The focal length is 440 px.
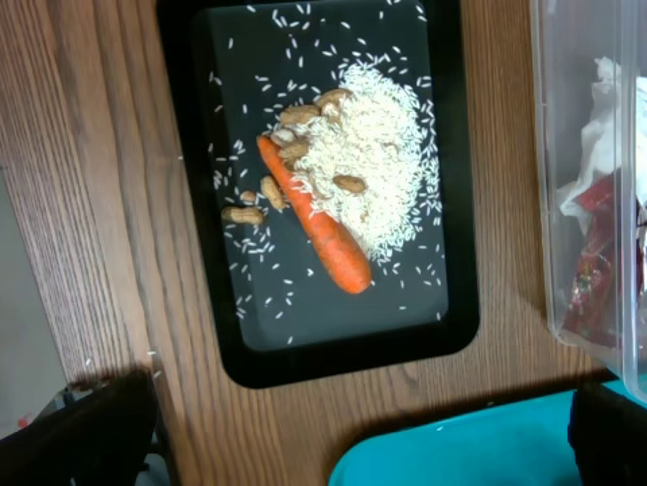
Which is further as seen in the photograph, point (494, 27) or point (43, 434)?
point (494, 27)

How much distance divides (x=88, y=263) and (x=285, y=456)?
0.21m

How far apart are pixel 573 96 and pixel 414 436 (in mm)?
300

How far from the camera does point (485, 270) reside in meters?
0.35

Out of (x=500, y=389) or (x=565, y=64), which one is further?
(x=500, y=389)

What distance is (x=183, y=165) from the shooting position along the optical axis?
0.31m

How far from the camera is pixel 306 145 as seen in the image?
300 millimetres

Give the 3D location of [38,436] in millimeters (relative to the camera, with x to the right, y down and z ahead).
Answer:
(-42, 29, 69)

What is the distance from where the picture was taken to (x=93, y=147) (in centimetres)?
30.7

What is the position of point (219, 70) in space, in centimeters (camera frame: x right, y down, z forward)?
(-7.0, -11.6, 30.4)

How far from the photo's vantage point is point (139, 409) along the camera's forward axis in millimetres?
93

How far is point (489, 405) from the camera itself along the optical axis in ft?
1.22

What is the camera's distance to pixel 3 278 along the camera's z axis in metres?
0.32

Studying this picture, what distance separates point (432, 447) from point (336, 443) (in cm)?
8.5

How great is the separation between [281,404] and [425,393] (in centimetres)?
12.0

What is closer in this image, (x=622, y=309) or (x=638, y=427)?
(x=638, y=427)

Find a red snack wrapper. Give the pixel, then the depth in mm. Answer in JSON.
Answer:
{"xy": [600, 257], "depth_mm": 290}

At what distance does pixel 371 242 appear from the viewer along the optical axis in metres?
0.33
